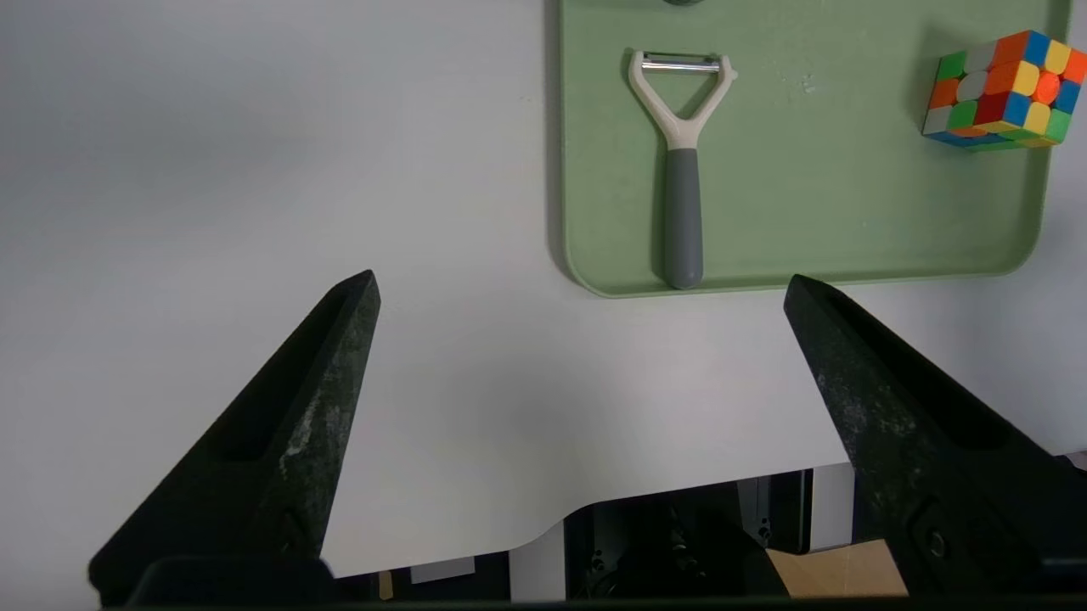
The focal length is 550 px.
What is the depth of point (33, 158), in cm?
26.3
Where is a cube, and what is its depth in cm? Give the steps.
Pixel: (1002, 90)
Edge pixels: (1004, 36), (1004, 148)
Apparent size = 148 - 36 = 112 px
True size ≈ 7.0 cm
Distance = focal length * true size / apparent size = 550 * 7.0 / 112 = 34.4 cm
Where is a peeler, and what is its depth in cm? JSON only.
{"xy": [682, 170], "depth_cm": 32.9}
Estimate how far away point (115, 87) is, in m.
0.267
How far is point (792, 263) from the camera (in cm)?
37.5
